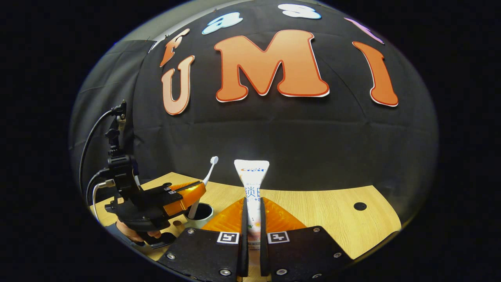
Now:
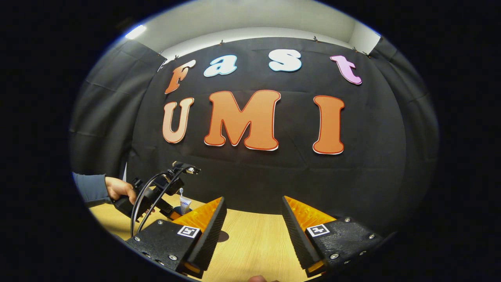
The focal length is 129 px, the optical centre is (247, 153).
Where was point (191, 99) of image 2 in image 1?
[191, 57]
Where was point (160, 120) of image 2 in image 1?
[160, 94]
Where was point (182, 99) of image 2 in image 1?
[179, 62]
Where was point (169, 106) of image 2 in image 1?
[166, 75]
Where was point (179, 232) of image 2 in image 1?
on the gripper
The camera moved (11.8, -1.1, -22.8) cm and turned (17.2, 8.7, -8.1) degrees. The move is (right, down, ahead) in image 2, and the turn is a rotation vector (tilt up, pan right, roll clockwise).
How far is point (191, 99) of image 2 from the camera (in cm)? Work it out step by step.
Match in image 1: (191, 57)
Lens distortion: too large to triangulate
Depth: about 70.3 cm
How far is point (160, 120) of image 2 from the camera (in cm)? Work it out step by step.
Match in image 1: (160, 94)
Lens distortion: too large to triangulate
Depth: about 78.0 cm
